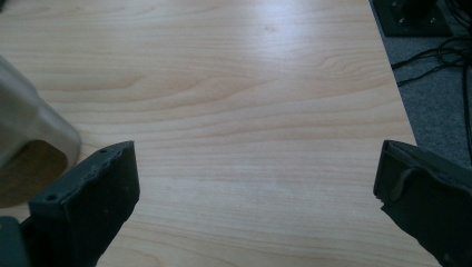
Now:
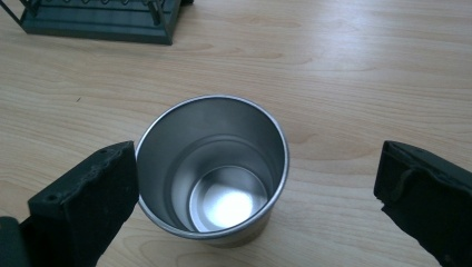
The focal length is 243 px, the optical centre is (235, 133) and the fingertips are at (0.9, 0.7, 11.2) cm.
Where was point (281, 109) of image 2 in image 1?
[112, 58]
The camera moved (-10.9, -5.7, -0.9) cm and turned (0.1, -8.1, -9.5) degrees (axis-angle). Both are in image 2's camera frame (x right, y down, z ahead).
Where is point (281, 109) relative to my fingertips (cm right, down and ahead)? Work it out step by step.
Same point in image 1: (112, 58)
Lens distortion: small
Corrected for the turn = (112, 58) rotated by (-0.1, 8.1, 9.5) degrees = (165, 47)
Parallax in x = 165 - 281 = -116 px
Pixels from centre = 165 - 235 = -70 px
Depth = (focal length · move right - pixels from centre · move ahead) / parallax = (243 · (-10.9) - (-70) · (-0.9)) / (-116) = (-2648.7 - 63) / (-116) = -2711.7 / (-116) = 23.4 cm
Right of the camera = (x - centre x) · depth / focal length = (281 - 235) · 23.4 / 243 = 4.4 cm
Down from the camera = (y - centre y) · depth / focal length = (109 - 133) · 23.4 / 243 = -2.3 cm
Offset = (right, down, depth) - fingertips = (4.4, -2.3, 23.4) - (0.9, 0.7, 11.2) = (3.5, -3.0, 12.2) cm
Would the fingertips close on that exact spot? no
